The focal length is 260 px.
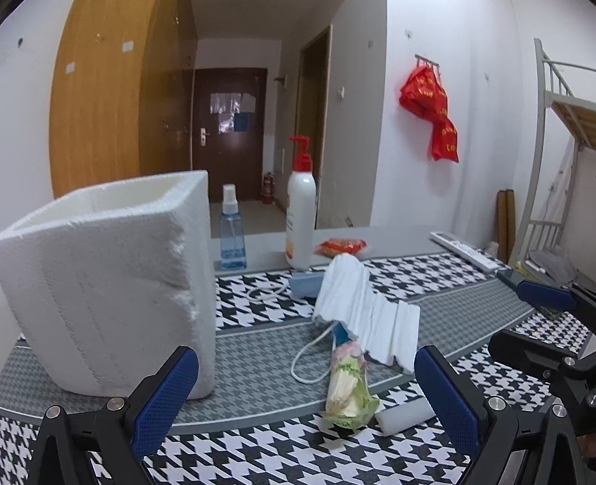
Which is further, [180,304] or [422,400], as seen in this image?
[422,400]

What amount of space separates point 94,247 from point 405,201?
64.11 inches

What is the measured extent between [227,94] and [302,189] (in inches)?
143.24

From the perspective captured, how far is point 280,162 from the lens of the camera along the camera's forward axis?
3.402 meters

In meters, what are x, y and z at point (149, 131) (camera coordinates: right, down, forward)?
(-0.857, -0.667, 1.254)

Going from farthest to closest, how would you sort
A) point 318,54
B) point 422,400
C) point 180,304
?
point 318,54
point 422,400
point 180,304

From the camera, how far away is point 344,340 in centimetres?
24.4

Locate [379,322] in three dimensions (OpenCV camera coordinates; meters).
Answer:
(0.094, 0.091, 0.283)

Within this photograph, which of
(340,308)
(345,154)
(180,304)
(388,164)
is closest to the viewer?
(180,304)

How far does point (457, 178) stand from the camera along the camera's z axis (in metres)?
1.572

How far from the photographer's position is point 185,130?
9.308ft

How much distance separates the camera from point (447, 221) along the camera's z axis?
5.537 feet

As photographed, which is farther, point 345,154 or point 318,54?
point 318,54

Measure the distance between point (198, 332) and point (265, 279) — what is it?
215 mm

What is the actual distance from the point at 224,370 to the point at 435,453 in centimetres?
20.1

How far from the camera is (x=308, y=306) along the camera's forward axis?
0.320 m

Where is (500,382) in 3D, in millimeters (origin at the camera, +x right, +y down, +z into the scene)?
(217, 142, 188)

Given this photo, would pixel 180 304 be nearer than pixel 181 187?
Yes

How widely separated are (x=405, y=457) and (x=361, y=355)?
0.095 metres

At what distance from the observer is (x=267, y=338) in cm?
26.2

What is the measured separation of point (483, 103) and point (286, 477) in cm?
224.1

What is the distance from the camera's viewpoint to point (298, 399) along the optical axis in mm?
192

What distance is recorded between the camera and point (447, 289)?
14.43 inches
